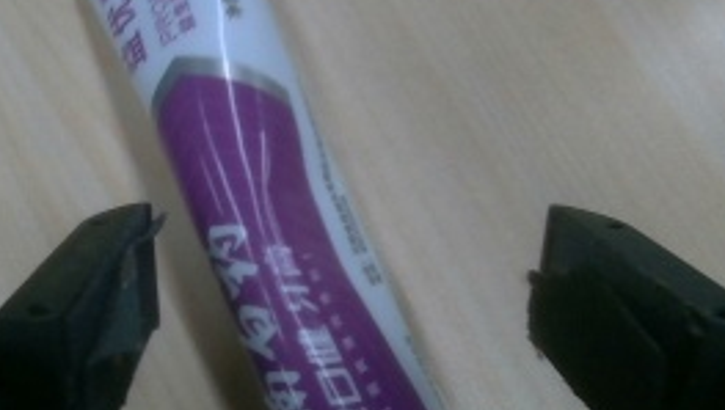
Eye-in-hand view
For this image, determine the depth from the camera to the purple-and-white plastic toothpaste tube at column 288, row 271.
~10.9cm.
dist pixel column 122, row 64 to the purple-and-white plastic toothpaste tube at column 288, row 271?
~6.6cm.
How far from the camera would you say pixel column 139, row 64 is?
~11.8cm.
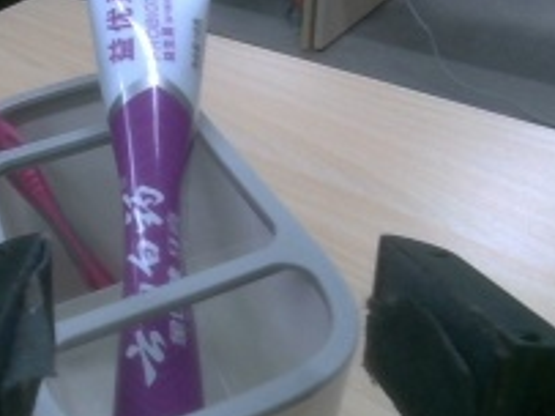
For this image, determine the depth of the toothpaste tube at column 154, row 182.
~16.4cm.
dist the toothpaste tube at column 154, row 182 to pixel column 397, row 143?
~24.7cm.
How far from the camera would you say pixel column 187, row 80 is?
~17.7cm.
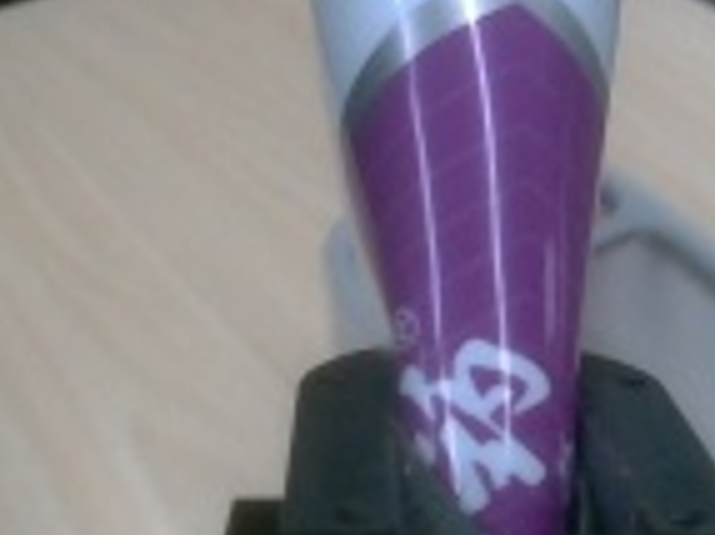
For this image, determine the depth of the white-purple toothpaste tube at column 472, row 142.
~9.1cm.
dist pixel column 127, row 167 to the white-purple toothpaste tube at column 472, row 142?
~37.1cm.
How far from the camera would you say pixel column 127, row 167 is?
~44.7cm.
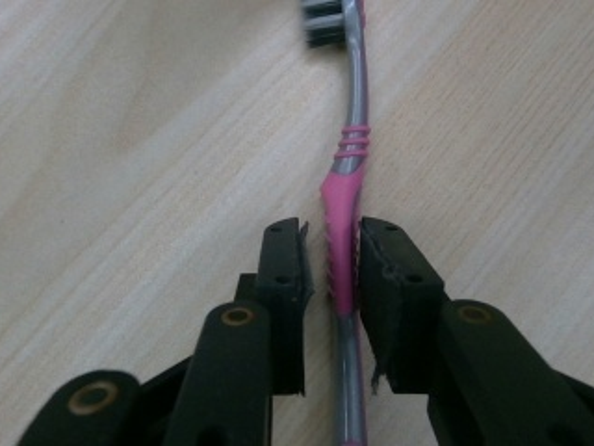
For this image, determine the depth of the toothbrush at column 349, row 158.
~10.1cm.
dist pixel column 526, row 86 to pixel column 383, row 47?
~4.5cm.
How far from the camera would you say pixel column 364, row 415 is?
~10.8cm.
